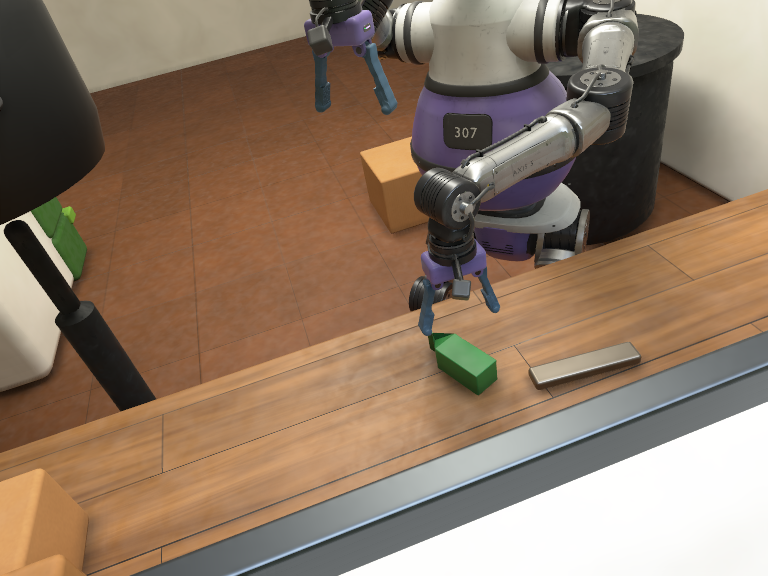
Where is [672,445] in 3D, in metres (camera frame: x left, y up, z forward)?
(-0.292, -0.159, 0.561)

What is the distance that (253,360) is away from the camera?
2096 mm

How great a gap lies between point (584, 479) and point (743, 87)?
2147mm

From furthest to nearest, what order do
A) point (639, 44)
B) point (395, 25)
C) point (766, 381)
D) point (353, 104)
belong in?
point (353, 104)
point (639, 44)
point (395, 25)
point (766, 381)

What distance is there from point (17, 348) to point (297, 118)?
8.138 ft

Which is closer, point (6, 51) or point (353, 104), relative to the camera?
point (6, 51)

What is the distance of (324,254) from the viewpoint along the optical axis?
256.5 cm

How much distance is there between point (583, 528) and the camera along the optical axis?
1.681 ft

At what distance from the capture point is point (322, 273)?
96.55 inches

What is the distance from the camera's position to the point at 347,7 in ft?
2.36

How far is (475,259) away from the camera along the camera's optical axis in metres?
0.79

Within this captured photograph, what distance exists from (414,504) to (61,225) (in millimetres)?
2899

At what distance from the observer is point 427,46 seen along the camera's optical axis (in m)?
1.21

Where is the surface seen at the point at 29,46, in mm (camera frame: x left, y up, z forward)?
(636, 433, 994)

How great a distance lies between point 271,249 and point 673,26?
189.2 cm

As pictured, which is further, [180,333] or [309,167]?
[309,167]

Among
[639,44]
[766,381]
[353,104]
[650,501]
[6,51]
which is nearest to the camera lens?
[766,381]

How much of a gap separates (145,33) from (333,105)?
2.52 meters

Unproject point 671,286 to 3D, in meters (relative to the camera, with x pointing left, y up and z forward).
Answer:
(-0.536, 0.003, 1.032)

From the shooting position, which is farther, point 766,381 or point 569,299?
point 569,299

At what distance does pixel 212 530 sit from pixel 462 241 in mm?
551

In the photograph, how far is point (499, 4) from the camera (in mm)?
1098

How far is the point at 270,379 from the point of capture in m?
1.02
